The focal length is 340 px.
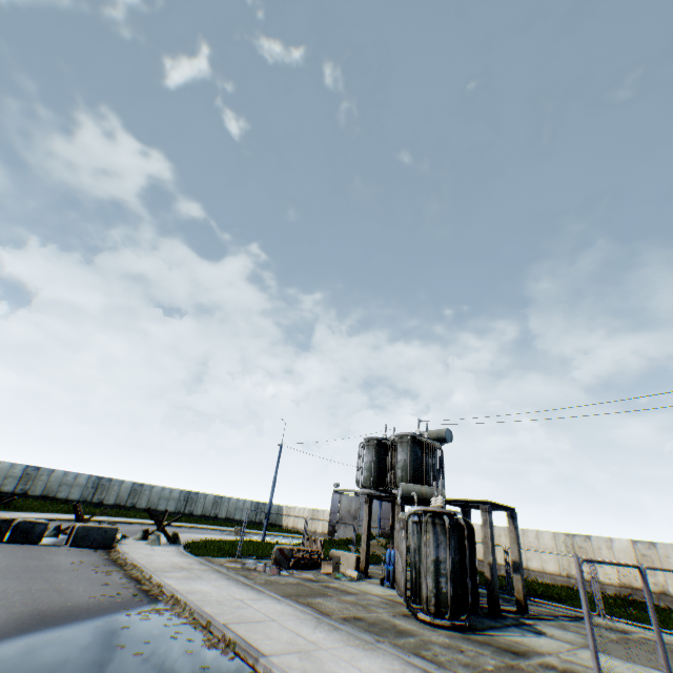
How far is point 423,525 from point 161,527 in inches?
589

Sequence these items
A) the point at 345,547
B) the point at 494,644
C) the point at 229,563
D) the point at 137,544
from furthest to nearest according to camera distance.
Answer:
1. the point at 345,547
2. the point at 137,544
3. the point at 229,563
4. the point at 494,644

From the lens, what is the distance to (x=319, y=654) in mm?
6262

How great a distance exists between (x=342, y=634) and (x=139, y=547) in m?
12.8

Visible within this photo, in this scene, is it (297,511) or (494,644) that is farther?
(297,511)

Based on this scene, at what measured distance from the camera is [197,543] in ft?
64.6

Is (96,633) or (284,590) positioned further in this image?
(284,590)

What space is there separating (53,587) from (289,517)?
1925 inches

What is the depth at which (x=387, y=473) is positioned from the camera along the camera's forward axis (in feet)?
58.9

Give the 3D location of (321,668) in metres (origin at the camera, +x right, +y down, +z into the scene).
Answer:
(-0.26, 5.62, 5.70)

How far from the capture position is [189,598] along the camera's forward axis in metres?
8.64

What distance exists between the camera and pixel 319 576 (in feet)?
48.0

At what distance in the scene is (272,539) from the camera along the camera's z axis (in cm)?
3034

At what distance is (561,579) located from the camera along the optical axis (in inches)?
1000

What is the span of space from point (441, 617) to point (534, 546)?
24282 millimetres

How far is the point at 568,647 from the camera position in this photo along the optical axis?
9102 mm

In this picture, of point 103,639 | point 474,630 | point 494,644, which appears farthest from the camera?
point 474,630

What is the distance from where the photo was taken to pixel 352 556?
16.9 metres

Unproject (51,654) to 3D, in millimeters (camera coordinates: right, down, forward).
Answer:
(-4537, 5055, 5348)

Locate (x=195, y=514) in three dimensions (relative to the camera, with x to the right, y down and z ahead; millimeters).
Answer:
(-19505, 24581, 46406)

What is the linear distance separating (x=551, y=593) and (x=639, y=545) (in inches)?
357

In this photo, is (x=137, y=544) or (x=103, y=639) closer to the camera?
(x=103, y=639)

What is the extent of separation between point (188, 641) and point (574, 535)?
30.1 metres
